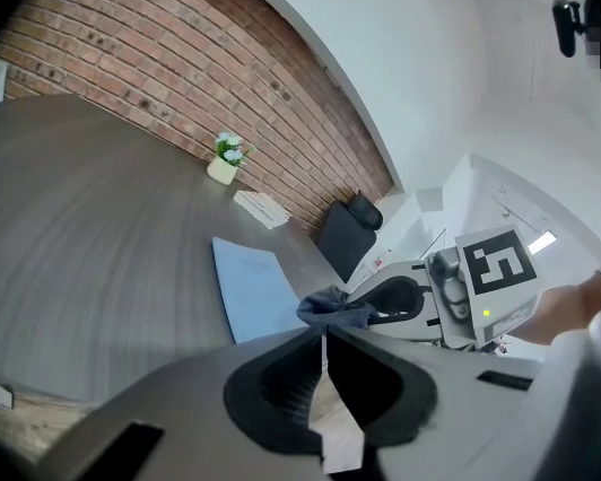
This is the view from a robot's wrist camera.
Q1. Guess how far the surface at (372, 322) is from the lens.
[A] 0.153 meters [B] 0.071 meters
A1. A

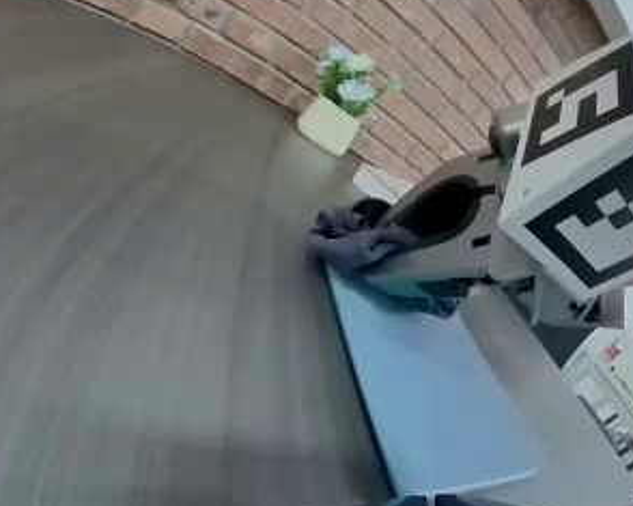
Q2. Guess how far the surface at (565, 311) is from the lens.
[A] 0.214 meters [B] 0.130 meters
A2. B

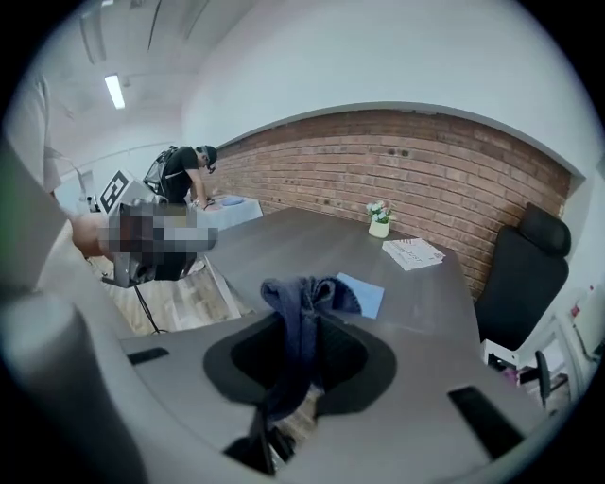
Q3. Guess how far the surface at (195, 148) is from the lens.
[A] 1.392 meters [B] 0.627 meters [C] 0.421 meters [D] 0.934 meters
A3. D

